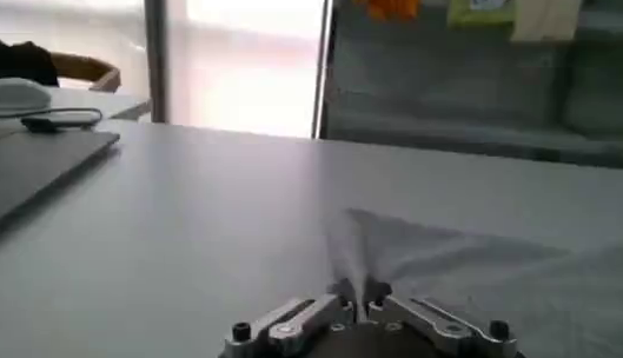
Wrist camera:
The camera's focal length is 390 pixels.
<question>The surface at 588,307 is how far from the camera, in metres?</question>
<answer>The surface at 588,307 sits about 0.254m away.</answer>
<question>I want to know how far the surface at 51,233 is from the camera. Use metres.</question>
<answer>Roughly 0.292m from the viewpoint.</answer>
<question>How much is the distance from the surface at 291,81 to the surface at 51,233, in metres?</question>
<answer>That's roughly 1.468m.</answer>
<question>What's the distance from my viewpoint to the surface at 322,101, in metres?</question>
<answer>It's about 1.040m away.</answer>
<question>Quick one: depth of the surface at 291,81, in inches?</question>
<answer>I'd estimate 66.3in.</answer>
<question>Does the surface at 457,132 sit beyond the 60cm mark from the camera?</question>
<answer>Yes.</answer>
